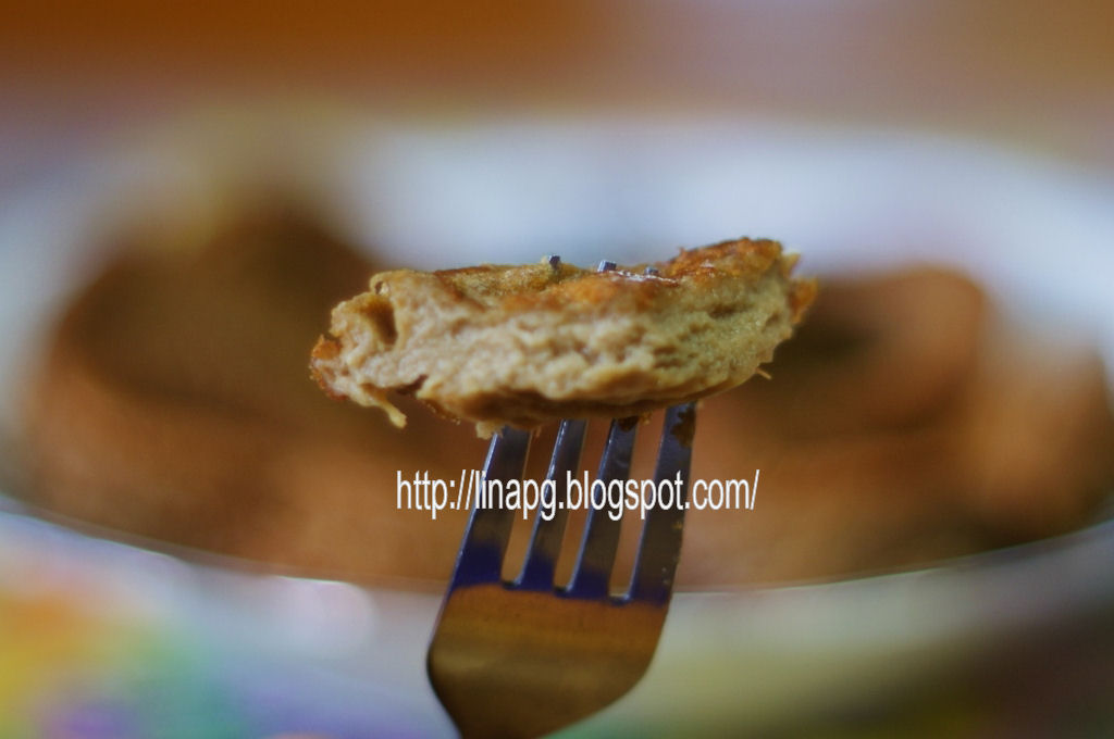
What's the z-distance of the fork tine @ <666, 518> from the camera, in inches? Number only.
5.0
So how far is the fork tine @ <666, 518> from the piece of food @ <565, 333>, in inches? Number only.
1.0
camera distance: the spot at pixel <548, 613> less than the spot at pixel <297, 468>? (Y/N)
Y
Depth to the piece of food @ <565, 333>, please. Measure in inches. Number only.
4.4
